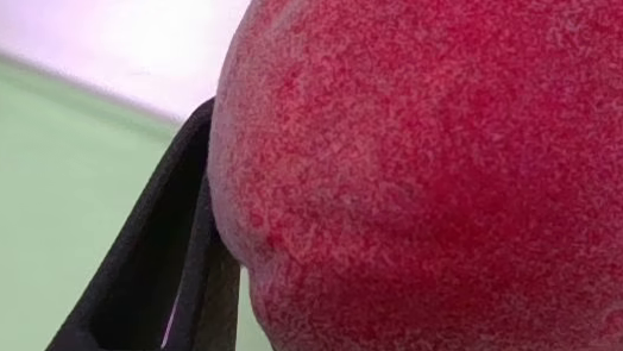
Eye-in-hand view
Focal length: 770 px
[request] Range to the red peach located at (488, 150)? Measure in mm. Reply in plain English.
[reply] From the viewpoint of this photo, the red peach located at (488, 150) is 73 millimeters away.
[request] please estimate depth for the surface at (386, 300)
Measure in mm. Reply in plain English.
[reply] The surface at (386, 300) has a depth from the camera of 78 millimeters.
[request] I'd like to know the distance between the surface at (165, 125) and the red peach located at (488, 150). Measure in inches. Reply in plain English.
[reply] The Euclidean distance from the surface at (165, 125) to the red peach located at (488, 150) measures 10.8 inches.
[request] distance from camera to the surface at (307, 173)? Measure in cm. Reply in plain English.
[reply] The camera is separated from the surface at (307, 173) by 7.8 centimeters.
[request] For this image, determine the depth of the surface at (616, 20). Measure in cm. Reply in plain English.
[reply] The surface at (616, 20) lies at roughly 7.6 centimeters from the camera.
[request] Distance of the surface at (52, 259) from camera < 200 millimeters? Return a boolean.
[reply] False
